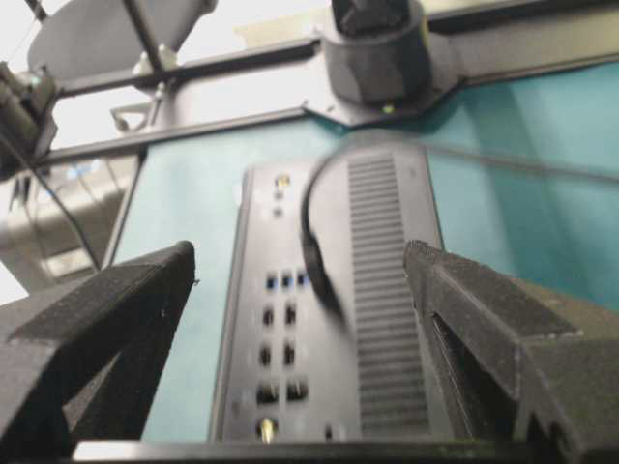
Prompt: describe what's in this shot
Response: A wrist-camera view between two dark gripper fingers of a grey panel with rows of ports and a ribbed strip on a teal surface, with a blurry dark cable in front and a metal frame behind.

Prompt: Estimate the distance from the camera to the spot at x=114, y=178. No need to be exact. Tell me briefly.
Response: Around 119 cm.

Prompt: The spot at x=293, y=29 farther than the spot at x=416, y=393 by? No need to be exact. Tell me briefly.
Response: 78 cm farther.

Prompt: The box at x=387, y=320 or the spot at x=179, y=112: which one is farther away from the camera? Tell me briefly.
Response: The spot at x=179, y=112.

Prompt: How far does the spot at x=330, y=378 lie from the point of view of this shot? No need to be exact. Tell me briefly.
Response: Estimated at 29 cm.

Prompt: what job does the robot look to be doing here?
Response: Probably plugging or unplugging a cable

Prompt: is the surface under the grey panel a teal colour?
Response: Yes, it's teal

